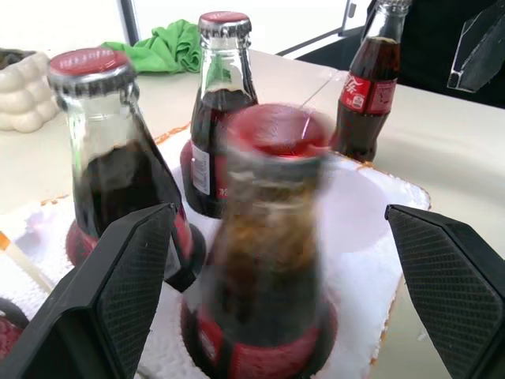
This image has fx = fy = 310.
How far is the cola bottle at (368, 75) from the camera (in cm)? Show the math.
Actual size: about 4.9 cm
Edges: (350, 69), (395, 84)
Apparent size = sqrt((395 - 350)^2 + (84 - 69)^2) = 47 px
Depth = focal length * actual size / apparent size = 310 * 4.9 / 47 = 32.3 cm
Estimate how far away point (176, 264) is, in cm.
16.2
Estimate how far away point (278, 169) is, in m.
0.080
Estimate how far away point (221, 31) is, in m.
0.166
